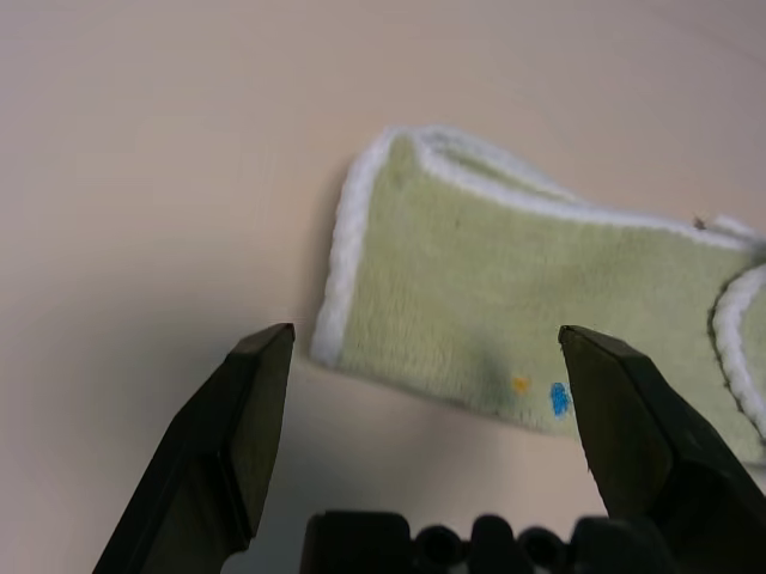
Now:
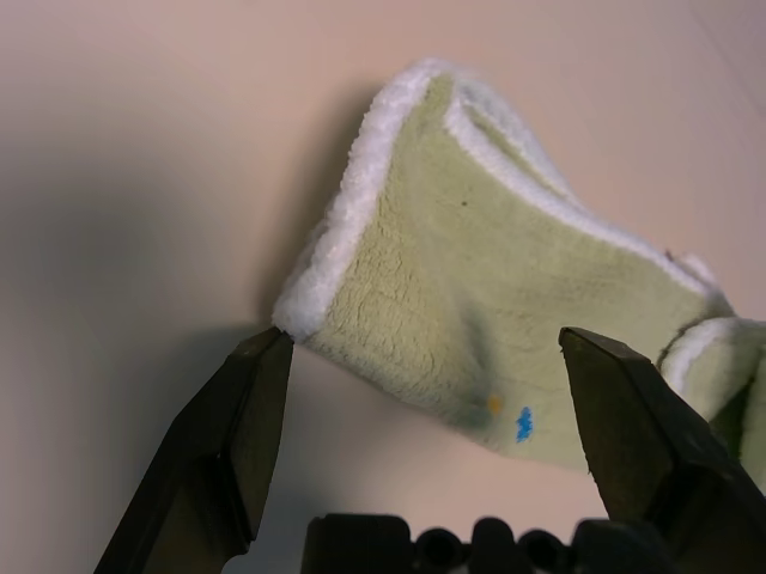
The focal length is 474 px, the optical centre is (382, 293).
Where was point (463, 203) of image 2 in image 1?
[457, 226]
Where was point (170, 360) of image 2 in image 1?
hidden
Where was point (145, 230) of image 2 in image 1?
[203, 305]
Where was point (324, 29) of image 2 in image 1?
[311, 125]
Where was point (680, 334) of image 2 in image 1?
[722, 290]
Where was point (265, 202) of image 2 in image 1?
[289, 265]
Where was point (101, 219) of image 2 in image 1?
[171, 304]
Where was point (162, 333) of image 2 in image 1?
hidden
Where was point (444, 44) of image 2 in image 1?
[414, 106]
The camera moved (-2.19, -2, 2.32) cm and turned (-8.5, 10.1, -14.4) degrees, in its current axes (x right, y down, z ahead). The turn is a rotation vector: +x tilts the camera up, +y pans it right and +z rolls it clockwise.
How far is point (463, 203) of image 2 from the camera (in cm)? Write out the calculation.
Match in image 1: (457, 226)
Lens distortion: small
Without the rotation = (457, 226) rotated by (8.5, -10.1, 14.4) degrees = (398, 165)
Disparity in x = 398 − 463 = -65 px
Pixels from centre = 398 − 382 = 16 px
Depth = (focal length × move right − pixels from centre × move ahead) / disparity = (474 × (-2.19) − 16 × 2.32) / (-65) = (-1038.06 − 37.12) / (-65) = -1075.18 / (-65) = 16.5 cm
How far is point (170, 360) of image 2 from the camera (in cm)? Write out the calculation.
Match in image 1: hidden, so can't triangulate
Depth ≈ 11.6 cm
